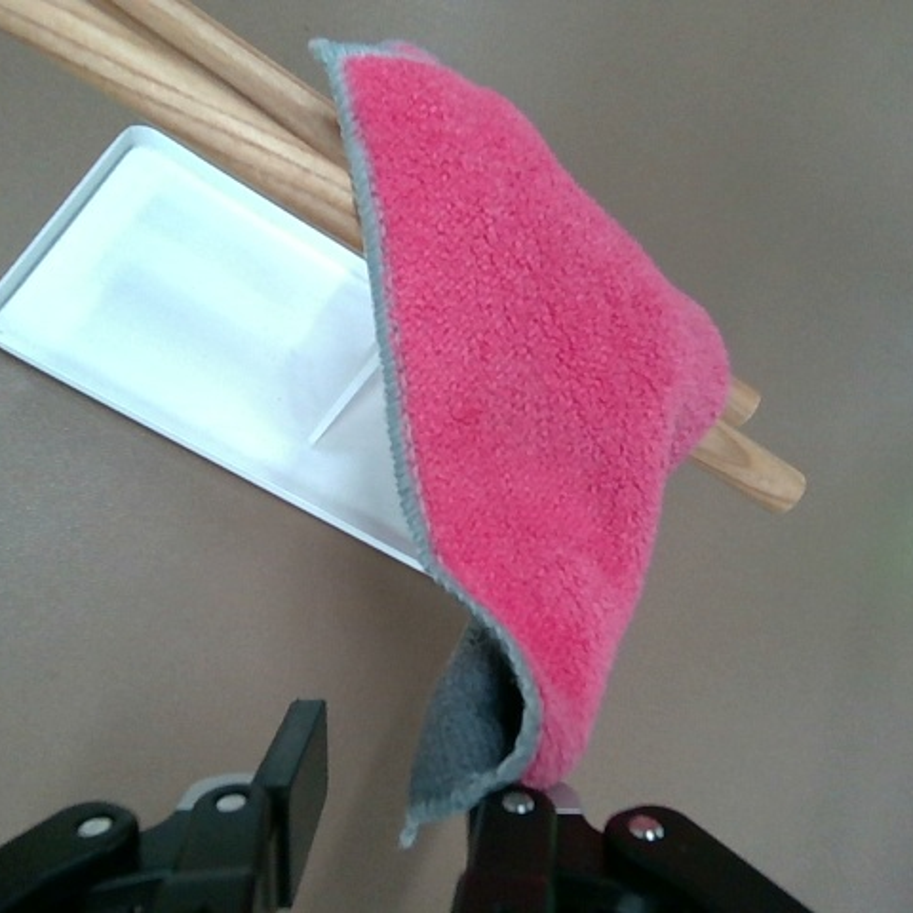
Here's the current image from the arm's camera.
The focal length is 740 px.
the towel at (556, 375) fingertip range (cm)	9
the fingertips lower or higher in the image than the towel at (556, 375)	lower
